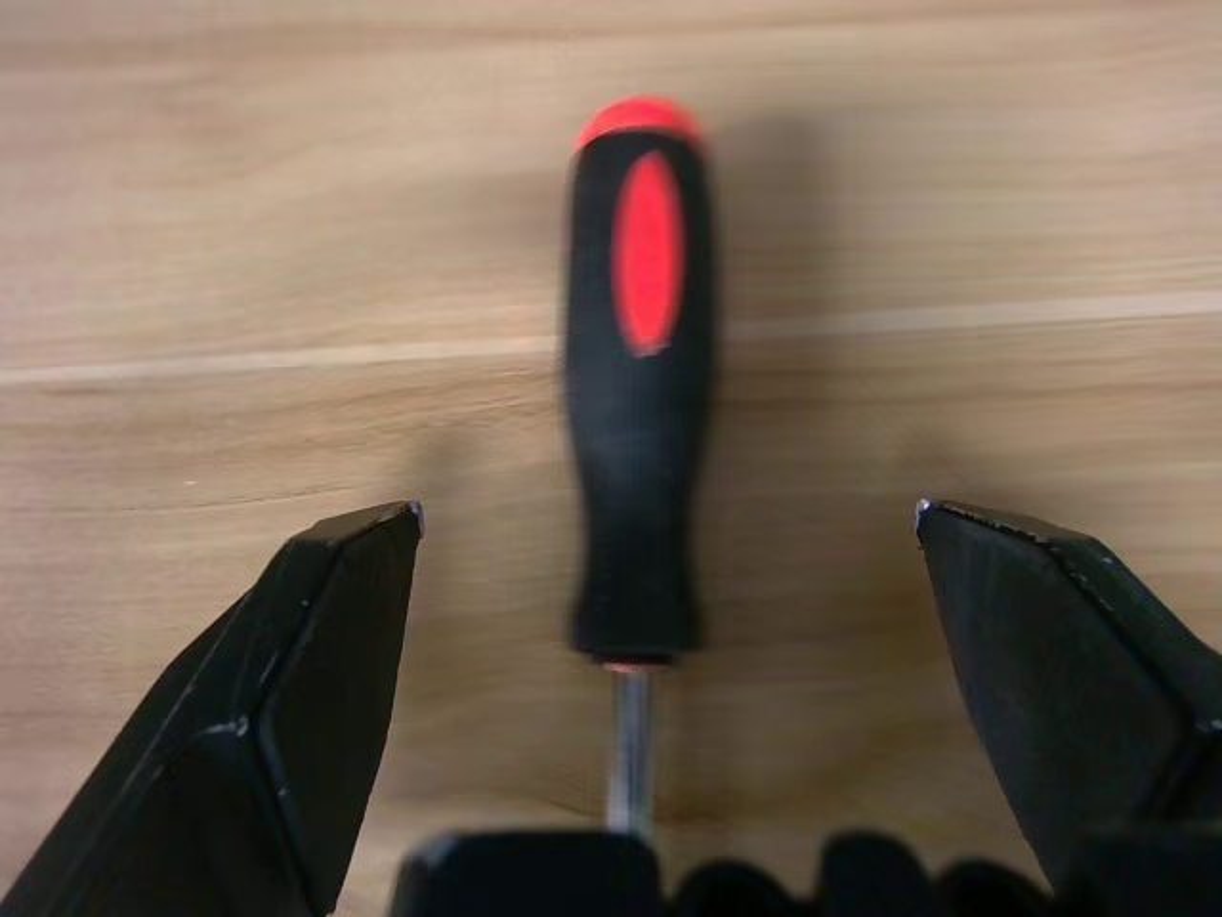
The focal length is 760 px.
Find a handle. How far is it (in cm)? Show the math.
Position in the image: (638, 335)
Edge pixels: (629, 663), (647, 100)
Size in pixels = sqrt((647 - 629)**2 + (663 - 100)**2) = 563 px
True size ~ 8.6 cm
Distance = focal length * true size / size in pixels = 760 * 8.6 / 563 = 11.6 cm
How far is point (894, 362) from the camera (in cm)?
12.9
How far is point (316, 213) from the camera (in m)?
0.145
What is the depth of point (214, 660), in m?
0.065
